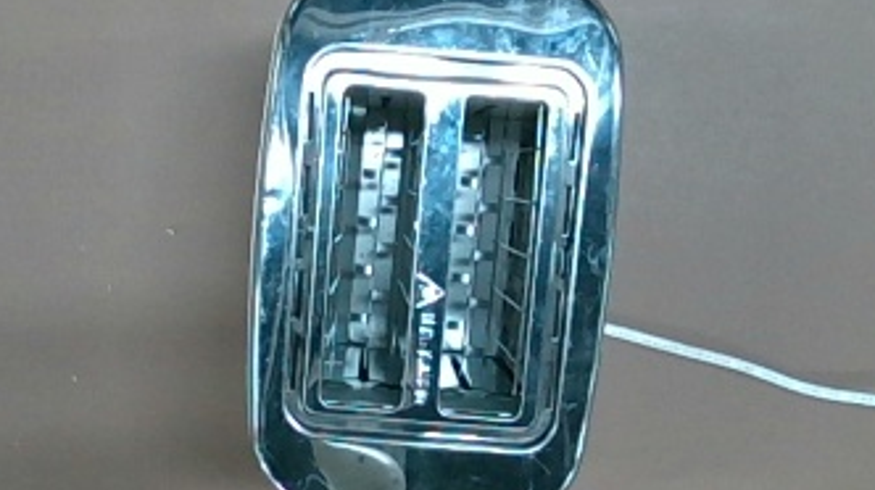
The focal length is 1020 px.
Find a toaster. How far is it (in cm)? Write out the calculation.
Position in the image: (438, 272)
Opposite edges: (255, 228), (609, 257)
Size in the image = sqrt((609 - 255)^2 + (257 - 228)^2) = 355 px
Real size: about 15.5 cm
Distance = focal length * real size / size in the image = 1020 * 15.5 / 355 = 44.5 cm
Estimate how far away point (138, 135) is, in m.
0.614
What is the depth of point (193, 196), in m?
0.618
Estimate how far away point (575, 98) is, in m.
0.435
